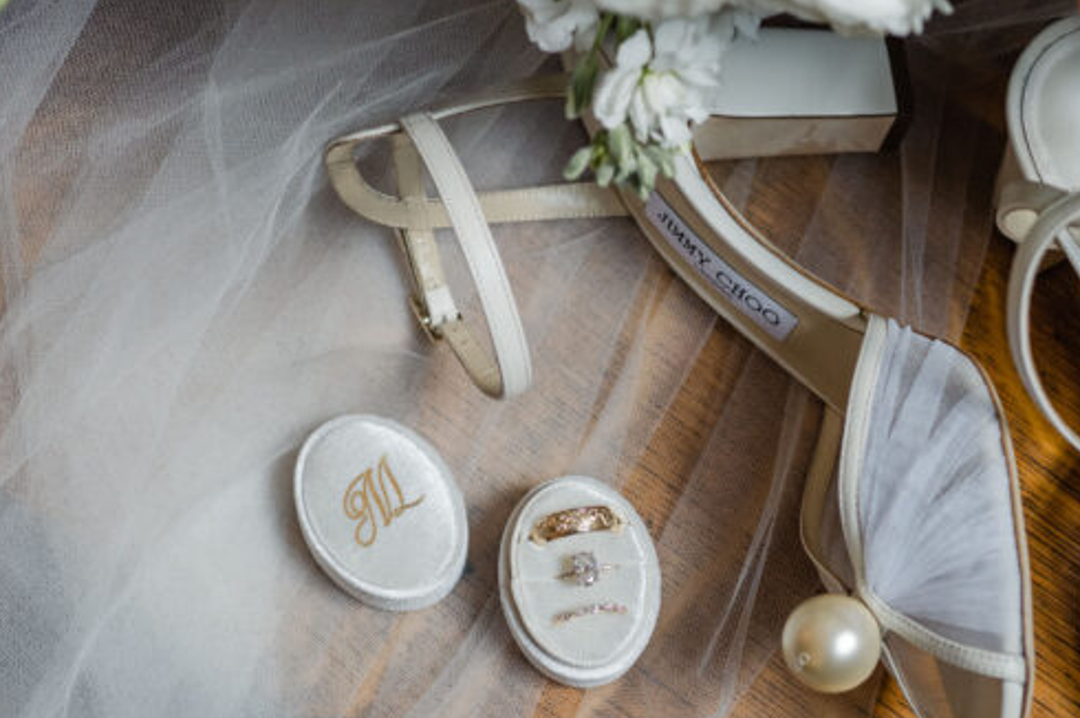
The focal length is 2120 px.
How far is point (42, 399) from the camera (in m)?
0.552
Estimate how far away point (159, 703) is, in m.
0.551
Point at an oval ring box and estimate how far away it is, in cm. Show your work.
Pixel: (576, 606)
Edge pixels: (560, 481), (598, 686)
Apparent span = √((598 − 560)² + (686 − 481)²) = 208 px
Physical span ≈ 5.6 cm
Distance = focal length × physical span ÷ apparent span = 2120 × 5.6 ÷ 208 = 57.1 cm
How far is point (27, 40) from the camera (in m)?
0.543
